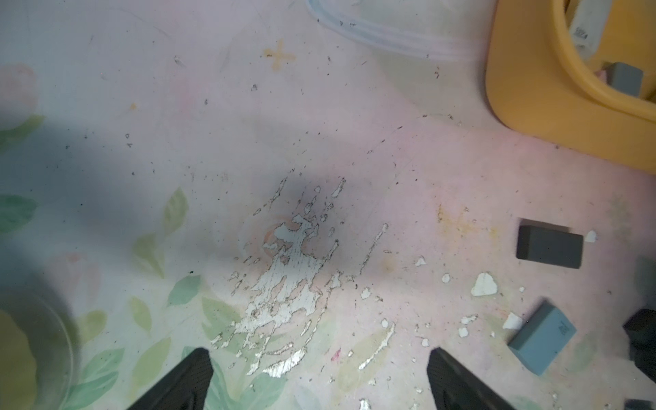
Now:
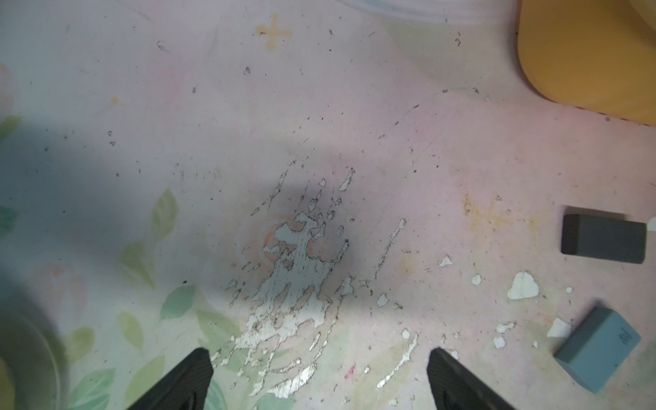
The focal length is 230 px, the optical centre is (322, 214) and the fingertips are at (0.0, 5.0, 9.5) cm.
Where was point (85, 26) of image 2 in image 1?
[107, 38]
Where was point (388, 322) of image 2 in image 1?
[370, 313]
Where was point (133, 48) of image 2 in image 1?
[151, 61]
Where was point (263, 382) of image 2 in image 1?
[259, 363]
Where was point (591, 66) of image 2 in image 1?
[538, 106]
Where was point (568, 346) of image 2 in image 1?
[519, 336]
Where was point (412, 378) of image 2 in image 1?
[389, 361]
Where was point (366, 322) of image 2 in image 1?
[351, 312]
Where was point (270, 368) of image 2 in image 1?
[266, 350]
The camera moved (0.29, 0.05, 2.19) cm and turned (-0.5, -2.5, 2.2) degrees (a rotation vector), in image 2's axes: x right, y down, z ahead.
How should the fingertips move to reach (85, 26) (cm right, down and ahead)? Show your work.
Same point in image 1: (107, 38)
Lens distortion: small
Without the rotation = (107, 38) rotated by (0.5, 2.5, -2.2) degrees = (117, 50)
Shift in x = 117 - 85 = 32 px
Pixels from centre = 117 - 322 = -205 px
Depth = (focal length * move right - pixels from centre * move ahead) / shift = (230 * 0.29 - (-205) * 2.19) / 32 = (66.7 - (-448.95)) / 32 = 515.65 / 32 = 16.1 cm
Right of the camera ≈ -16.6 cm
Down from the camera ≈ -12.4 cm
Offset = (right, down, depth) - fingertips = (-16.6, -12.4, 16.1) - (0.0, 5.0, 9.5) = (-16.6, -17.4, 6.6) cm
Would closing now pinch that exact spot? no
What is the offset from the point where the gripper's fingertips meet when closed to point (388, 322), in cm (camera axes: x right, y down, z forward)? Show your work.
Same point in image 1: (370, 313)
Lens distortion: small, but non-square pixels can throw off triangulation
Estimated depth ≈ 14.8 cm
Right of the camera ≈ 4.2 cm
Down from the camera ≈ 6.5 cm
Offset = (right, down, depth) - fingertips = (4.2, 6.5, 14.8) - (0.0, 5.0, 9.5) = (4.2, 1.5, 5.3) cm
Would closing now pinch that exact spot? no
